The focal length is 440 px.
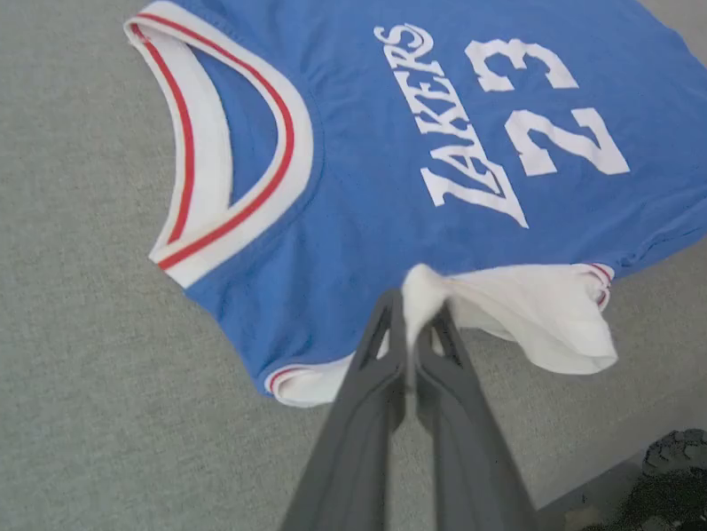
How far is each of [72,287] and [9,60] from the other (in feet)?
0.510

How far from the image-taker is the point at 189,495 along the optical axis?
0.645ft

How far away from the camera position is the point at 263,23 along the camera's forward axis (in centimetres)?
29.1

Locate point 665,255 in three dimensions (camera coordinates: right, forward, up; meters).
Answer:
(0.200, 0.255, 0.006)

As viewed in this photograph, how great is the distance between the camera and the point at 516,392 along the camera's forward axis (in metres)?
0.221

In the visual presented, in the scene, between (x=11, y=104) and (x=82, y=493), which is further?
(x=11, y=104)

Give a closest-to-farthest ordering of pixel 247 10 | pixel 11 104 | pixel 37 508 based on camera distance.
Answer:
pixel 37 508 < pixel 11 104 < pixel 247 10

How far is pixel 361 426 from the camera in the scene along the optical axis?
68 mm

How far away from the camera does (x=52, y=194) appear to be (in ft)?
0.750

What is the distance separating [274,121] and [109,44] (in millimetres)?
115

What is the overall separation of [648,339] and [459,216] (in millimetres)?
138

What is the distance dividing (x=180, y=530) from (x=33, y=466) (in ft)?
0.203

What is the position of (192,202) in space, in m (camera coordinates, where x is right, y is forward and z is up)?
(-0.080, 0.233, 0.032)

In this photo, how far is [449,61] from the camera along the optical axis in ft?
0.987

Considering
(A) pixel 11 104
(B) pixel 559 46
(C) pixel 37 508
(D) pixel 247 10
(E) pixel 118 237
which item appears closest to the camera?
(C) pixel 37 508

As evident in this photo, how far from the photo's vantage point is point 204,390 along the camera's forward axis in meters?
0.208

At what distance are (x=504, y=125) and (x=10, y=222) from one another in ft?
0.899

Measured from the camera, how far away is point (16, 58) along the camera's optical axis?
0.269 m

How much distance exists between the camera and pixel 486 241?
24.4 centimetres

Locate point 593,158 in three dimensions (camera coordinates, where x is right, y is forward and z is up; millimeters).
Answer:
(165, 279, 74)

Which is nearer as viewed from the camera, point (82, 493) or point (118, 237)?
point (82, 493)

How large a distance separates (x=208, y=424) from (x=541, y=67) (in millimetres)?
320

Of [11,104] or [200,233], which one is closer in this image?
[200,233]
